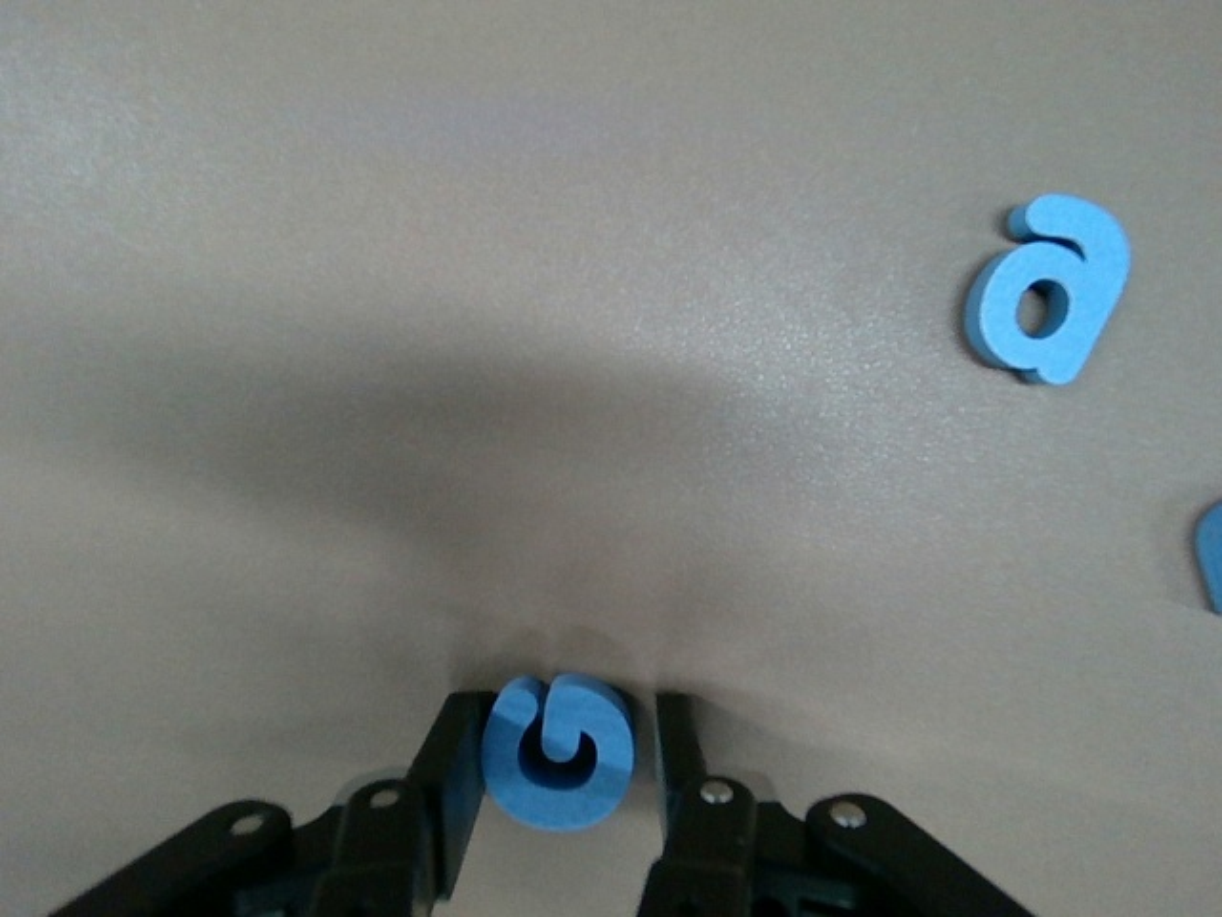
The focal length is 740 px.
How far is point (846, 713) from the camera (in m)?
0.153
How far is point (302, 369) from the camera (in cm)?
14.8
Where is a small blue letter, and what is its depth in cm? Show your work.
Position in the image: (1072, 258)
Opposite edges: (1006, 367), (1092, 205)
Size in pixels = sqrt((1092 - 1006)**2 + (367 - 205)**2) = 183 px
Physical size ~ 3.4 cm
Depth = focal length * physical size / size in pixels = 740 * 3.4 / 183 = 13.7 cm
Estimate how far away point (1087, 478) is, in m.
0.148
